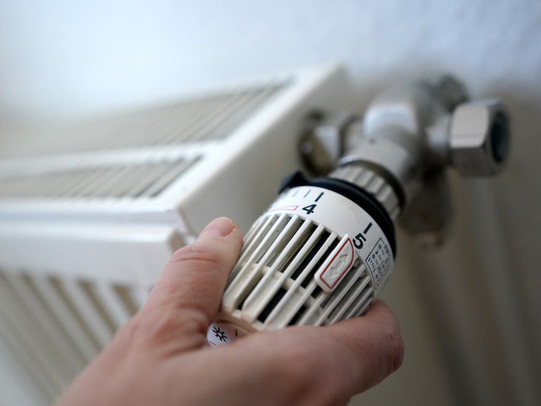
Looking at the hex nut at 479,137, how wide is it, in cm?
Around 2.7 cm, I'd say.
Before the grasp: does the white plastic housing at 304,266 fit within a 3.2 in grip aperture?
Yes.
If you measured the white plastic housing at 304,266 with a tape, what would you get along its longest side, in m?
Somewhere around 0.071 m.
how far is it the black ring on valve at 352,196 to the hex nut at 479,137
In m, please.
My estimate is 0.079 m.
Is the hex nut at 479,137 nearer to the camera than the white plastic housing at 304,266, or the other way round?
The white plastic housing is in front.
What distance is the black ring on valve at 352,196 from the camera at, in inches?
The black ring on valve at 352,196 sits about 10.0 in away.
